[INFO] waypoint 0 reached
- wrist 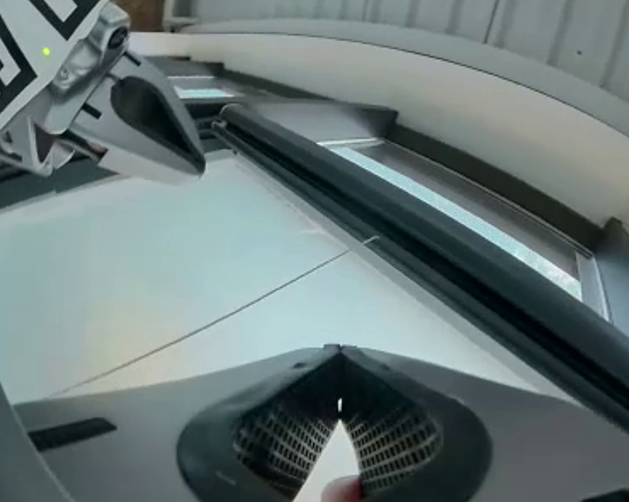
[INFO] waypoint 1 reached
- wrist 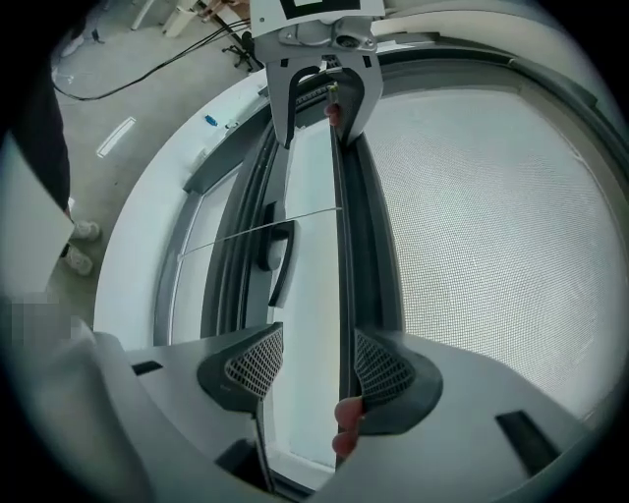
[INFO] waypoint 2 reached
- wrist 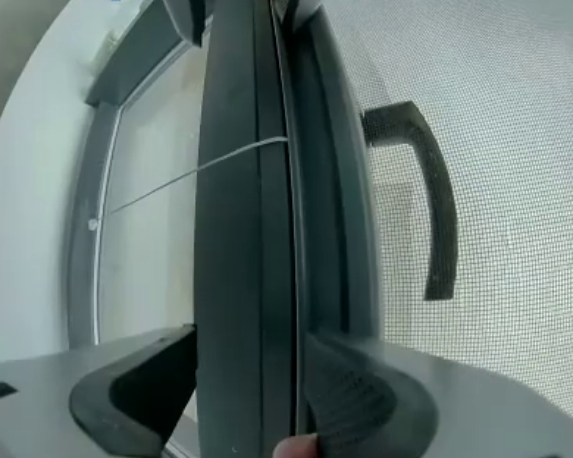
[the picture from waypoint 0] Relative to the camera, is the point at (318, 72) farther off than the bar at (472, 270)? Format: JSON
{"result": true}
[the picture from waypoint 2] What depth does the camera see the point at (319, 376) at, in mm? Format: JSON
{"result_mm": 89}
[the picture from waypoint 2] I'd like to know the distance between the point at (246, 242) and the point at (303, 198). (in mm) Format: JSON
{"result_mm": 41}
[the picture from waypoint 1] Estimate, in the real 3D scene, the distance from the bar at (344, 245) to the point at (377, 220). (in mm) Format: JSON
{"result_mm": 31}
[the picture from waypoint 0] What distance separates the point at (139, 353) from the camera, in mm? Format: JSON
{"result_mm": 205}
